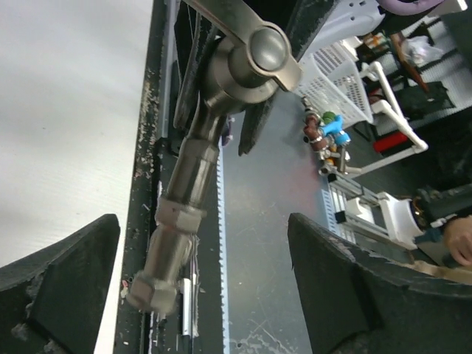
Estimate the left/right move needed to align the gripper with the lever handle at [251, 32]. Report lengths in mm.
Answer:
right: 18
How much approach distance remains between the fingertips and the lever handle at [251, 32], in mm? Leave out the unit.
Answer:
31
